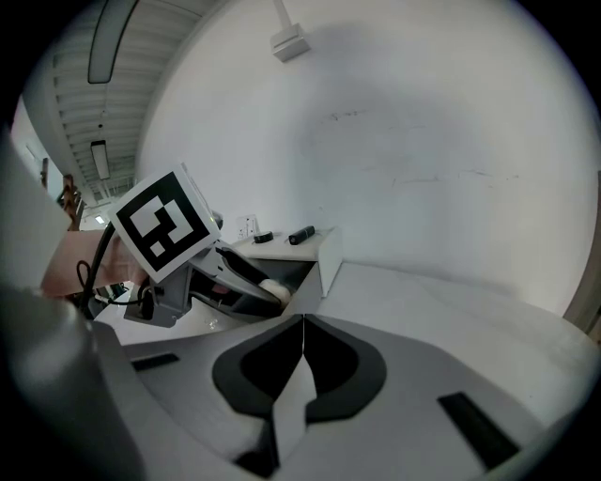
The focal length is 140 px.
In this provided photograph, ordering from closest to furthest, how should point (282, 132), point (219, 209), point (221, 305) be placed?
point (221, 305) < point (282, 132) < point (219, 209)

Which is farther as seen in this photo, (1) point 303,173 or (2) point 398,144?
(1) point 303,173

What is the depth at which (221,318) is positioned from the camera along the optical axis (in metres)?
0.153

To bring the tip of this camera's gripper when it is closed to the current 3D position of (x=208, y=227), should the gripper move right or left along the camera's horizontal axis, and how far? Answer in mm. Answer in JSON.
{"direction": "left", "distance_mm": 60}

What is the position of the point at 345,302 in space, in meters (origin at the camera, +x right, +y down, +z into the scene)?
(0.065, 0.092, 0.203)

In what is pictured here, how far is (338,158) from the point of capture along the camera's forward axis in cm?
25.6

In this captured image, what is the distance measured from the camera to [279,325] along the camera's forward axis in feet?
0.286

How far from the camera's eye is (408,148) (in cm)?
19.1

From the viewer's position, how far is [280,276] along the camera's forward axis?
259 millimetres

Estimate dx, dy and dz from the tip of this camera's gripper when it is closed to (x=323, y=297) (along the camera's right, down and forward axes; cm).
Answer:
(4.1, 3.4, 11.2)

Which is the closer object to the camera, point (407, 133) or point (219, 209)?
point (407, 133)

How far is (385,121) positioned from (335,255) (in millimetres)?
274

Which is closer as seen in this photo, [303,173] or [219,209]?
[303,173]

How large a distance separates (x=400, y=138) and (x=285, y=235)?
12.80 inches

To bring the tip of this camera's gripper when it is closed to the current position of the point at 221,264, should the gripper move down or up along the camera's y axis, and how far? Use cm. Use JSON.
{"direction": "up", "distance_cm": 3.2}

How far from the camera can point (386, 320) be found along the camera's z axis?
0.156m

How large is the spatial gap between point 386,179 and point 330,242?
0.162 metres

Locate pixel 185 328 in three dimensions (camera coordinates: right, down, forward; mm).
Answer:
(-202, 147, 181)

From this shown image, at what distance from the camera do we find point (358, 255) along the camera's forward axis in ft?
0.993

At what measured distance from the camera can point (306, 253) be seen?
0.728 ft

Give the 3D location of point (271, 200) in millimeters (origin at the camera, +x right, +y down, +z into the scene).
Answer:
(-81, -114, 363)

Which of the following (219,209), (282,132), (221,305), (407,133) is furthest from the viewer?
(219,209)

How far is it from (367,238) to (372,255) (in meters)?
0.039

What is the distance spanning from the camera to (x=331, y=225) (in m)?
0.311

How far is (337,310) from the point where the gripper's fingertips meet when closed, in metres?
0.112

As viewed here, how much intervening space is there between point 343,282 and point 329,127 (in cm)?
31.1

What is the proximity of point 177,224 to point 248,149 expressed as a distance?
36.9cm
